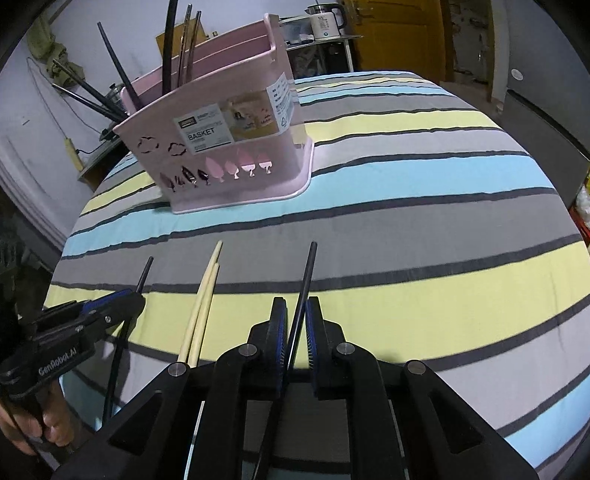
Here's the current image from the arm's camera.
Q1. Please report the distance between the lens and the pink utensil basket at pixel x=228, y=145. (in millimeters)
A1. 147 millimeters or so.

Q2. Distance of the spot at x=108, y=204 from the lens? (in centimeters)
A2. Roughly 28.8 centimeters.

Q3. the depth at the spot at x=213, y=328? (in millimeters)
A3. Around 128 millimeters.

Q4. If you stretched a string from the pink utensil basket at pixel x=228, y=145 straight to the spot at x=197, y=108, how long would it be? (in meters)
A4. Estimated: 0.036 meters.

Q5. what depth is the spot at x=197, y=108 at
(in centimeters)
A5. I'd estimate 12.1 centimeters.

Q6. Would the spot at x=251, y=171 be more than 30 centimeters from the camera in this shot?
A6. nope

